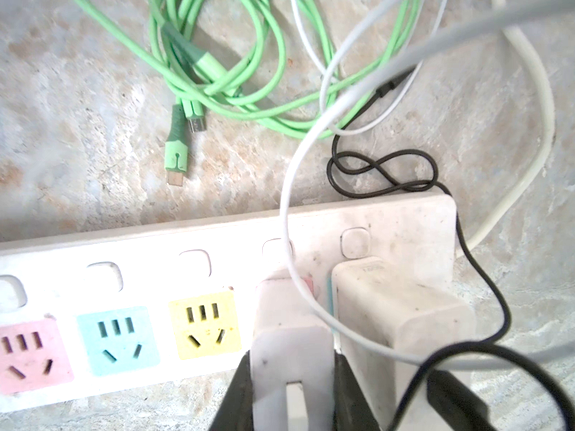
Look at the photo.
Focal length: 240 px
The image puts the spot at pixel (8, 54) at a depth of 0.13 metres.
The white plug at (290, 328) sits 0.08 metres from the camera.
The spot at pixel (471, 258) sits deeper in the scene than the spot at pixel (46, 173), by 0.02 metres.
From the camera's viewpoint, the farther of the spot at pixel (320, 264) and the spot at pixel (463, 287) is the spot at pixel (463, 287).
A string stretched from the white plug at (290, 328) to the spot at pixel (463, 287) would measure 0.17 metres.
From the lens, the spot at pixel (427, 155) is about 0.15 metres away.
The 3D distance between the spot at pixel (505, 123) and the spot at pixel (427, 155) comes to 0.07 metres.
